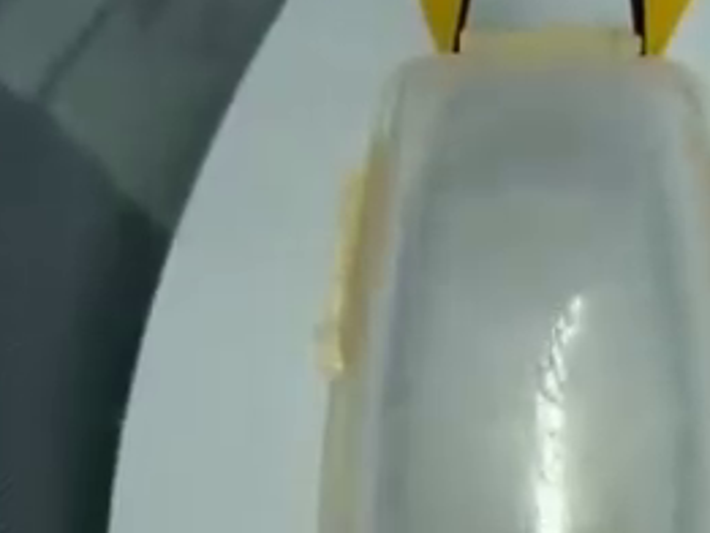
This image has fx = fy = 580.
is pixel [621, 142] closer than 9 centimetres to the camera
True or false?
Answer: false
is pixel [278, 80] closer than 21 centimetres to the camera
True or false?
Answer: false
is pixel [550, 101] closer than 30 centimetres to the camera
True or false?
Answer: true
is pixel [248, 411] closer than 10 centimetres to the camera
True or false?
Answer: false
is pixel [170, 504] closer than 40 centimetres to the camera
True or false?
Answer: true
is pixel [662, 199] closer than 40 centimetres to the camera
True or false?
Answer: true
